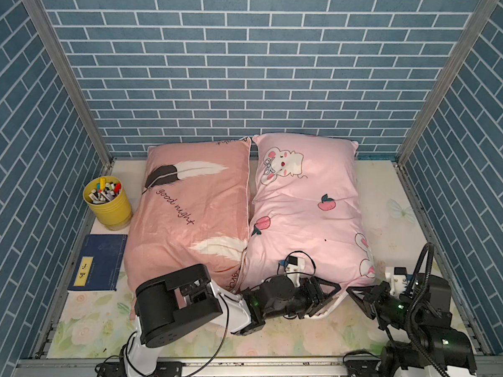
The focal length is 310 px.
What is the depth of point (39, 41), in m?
0.869
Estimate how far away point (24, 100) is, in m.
0.797
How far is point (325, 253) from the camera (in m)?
0.839
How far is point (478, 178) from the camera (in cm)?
86.9
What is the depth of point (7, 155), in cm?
73.8
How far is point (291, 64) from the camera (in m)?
0.969
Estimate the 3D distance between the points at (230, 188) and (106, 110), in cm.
52.6
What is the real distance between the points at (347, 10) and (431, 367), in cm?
85.1
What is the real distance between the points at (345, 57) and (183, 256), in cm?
76.9
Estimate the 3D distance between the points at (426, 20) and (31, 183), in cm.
117.4
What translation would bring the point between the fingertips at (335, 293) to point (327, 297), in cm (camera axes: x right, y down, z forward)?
-3.8, -1.3, -6.1
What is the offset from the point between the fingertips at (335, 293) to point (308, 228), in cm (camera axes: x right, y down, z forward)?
-4.8, -15.5, 9.2
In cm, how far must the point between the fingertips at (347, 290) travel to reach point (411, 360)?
18.6
